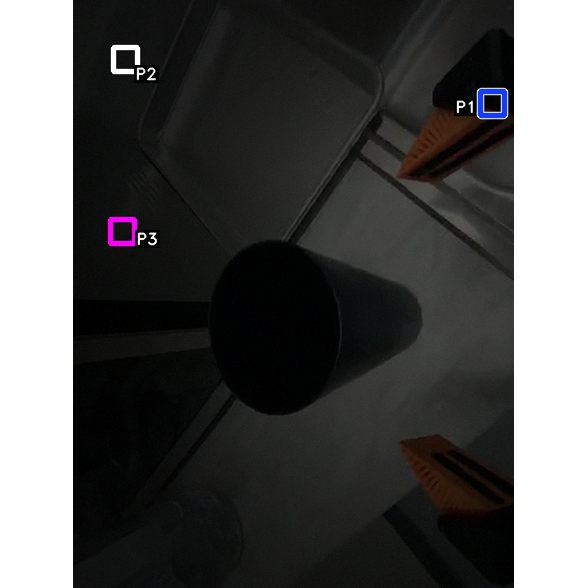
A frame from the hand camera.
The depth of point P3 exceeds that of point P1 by 184 millimetres.
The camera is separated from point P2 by 464 millimetres.
